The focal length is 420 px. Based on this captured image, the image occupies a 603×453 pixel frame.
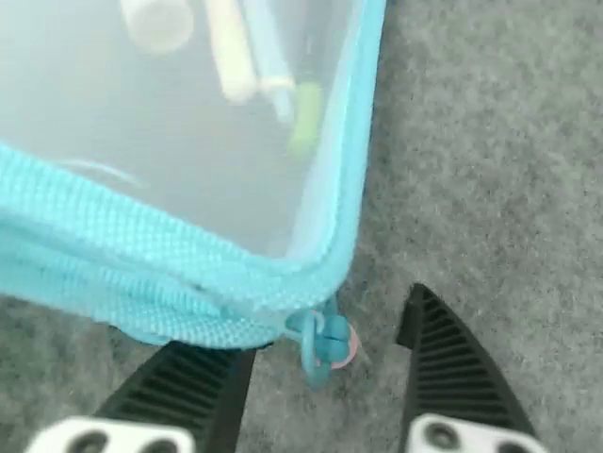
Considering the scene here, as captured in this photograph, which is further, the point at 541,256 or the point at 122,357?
the point at 541,256

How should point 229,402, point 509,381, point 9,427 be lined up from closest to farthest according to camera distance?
1. point 229,402
2. point 9,427
3. point 509,381

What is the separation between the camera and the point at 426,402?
0.084 m

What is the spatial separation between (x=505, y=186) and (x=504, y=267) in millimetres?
41

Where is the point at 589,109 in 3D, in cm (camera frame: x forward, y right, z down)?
(24.2, 15.9, -6.7)

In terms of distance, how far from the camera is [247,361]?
0.349ft

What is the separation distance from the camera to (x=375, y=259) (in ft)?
0.624

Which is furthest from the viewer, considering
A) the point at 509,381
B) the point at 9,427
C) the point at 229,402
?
the point at 509,381

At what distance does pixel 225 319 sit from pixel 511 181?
17.1cm

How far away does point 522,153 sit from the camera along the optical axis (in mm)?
220

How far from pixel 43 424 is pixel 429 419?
5.87 inches

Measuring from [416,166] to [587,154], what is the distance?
0.106 meters

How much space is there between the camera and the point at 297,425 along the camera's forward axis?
171mm

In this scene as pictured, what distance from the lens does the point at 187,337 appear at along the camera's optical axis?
3.72 inches

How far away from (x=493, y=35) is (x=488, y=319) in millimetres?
163

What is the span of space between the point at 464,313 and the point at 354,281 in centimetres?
5.3

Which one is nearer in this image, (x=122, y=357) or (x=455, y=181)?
(x=122, y=357)

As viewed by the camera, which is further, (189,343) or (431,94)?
(431,94)

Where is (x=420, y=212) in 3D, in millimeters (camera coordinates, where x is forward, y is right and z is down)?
(198, 51, -7)

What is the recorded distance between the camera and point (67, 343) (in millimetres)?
164

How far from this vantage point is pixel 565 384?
0.193m

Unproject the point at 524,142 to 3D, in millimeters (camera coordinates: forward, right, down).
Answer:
(223, 112, -44)

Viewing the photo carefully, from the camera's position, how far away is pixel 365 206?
194 millimetres
